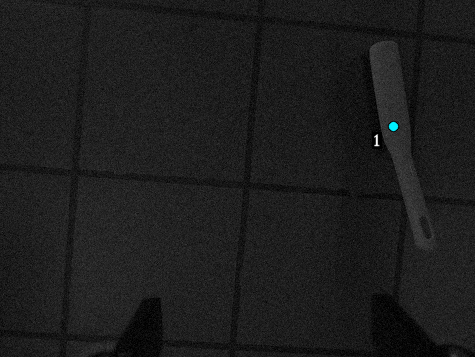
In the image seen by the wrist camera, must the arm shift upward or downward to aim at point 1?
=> up
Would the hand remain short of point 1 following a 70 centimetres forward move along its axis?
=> no
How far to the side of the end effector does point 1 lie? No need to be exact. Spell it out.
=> right nineteen centimetres
